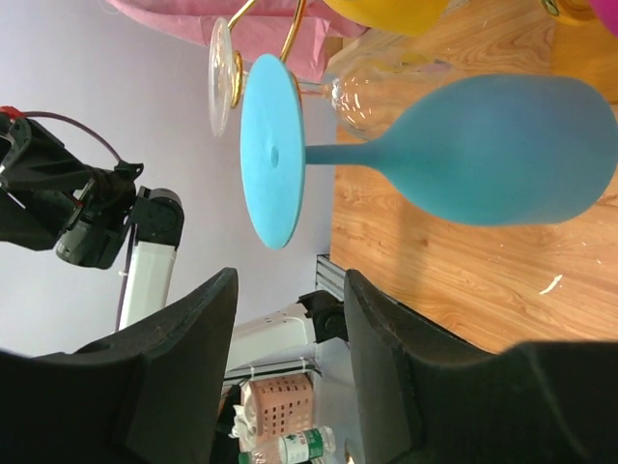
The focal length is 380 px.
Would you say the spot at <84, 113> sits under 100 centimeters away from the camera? Yes.
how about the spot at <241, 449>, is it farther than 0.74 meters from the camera Yes.
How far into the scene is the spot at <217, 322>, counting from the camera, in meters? Roughly 0.115 meters.
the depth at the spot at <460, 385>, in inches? Roughly 1.8 inches.
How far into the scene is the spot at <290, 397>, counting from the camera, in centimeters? Roughly 98.8 centimeters.
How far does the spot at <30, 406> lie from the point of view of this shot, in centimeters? Roughly 4.2 centimeters.
